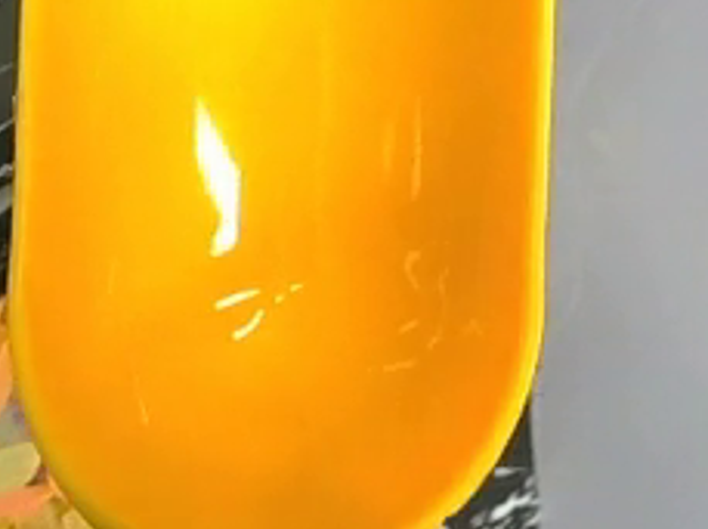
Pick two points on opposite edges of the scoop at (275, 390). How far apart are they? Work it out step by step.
True size ≈ 5.3 cm
Edges: (19, 380), (519, 400)
Apparent size = sqrt((519 - 19)^2 + (400 - 380)^2) = 500 px
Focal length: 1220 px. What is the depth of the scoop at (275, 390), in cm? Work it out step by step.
Depth = focal length * true size / apparent size = 1220 * 5.3 / 500 = 12.9 cm
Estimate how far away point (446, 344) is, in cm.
12.4
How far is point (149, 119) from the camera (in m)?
0.129
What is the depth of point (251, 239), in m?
0.126
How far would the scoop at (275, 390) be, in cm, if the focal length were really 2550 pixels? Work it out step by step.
Depth = focal length * true size / apparent size = 2550 * 5.3 / 500 = 27.0 cm
